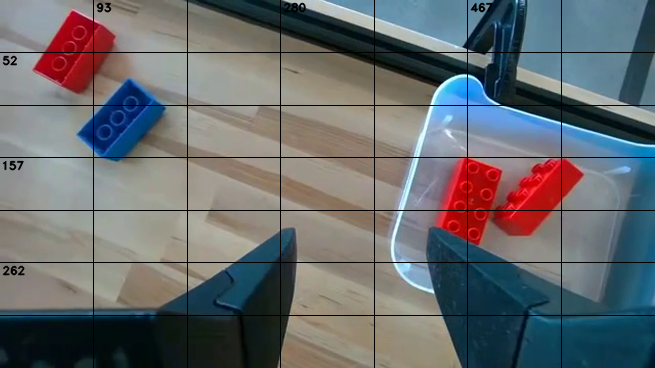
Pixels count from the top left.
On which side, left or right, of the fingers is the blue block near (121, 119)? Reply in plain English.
My answer: left.

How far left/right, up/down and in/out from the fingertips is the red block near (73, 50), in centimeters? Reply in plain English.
Move the gripper 24.5cm to the left, 6.5cm up and 22.1cm forward.

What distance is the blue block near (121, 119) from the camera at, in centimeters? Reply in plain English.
About 28.4cm from the camera.

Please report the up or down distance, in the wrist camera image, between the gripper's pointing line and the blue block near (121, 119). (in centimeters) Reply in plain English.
Move 0.9cm up.

